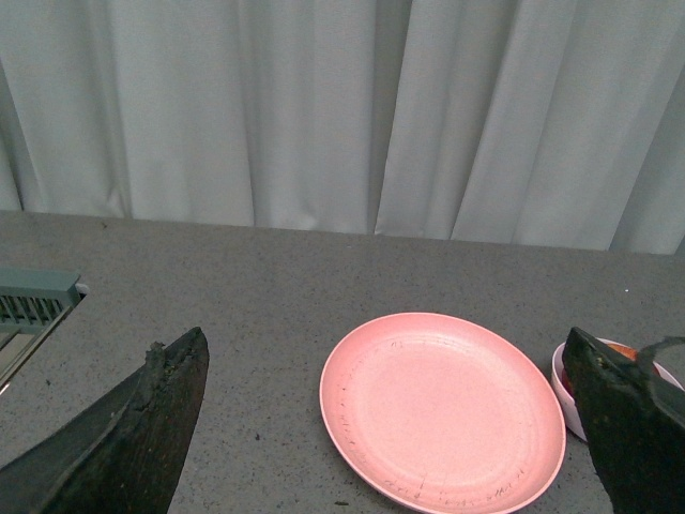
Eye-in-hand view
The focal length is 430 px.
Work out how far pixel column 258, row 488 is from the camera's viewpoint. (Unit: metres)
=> It's about 0.348 m away.
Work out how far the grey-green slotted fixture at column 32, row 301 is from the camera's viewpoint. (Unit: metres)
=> It's about 0.570 m away.
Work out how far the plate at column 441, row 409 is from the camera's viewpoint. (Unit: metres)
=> It's about 0.416 m away.
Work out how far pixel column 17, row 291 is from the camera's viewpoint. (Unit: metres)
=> It's about 0.561 m away.
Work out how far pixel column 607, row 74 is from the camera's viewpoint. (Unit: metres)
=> It's about 0.559 m away.
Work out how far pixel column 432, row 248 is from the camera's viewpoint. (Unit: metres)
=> It's about 0.685 m away.
